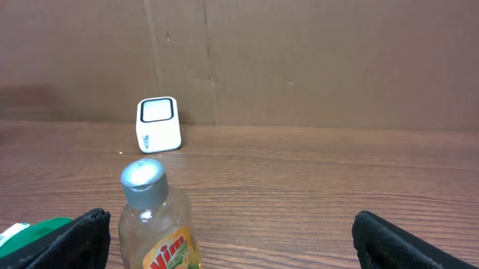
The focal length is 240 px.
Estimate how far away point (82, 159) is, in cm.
51.5
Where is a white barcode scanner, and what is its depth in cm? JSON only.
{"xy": [159, 134], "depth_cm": 51.1}
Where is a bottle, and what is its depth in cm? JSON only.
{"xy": [159, 246], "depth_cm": 17.9}
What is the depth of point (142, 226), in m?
0.175
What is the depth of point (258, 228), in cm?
32.7
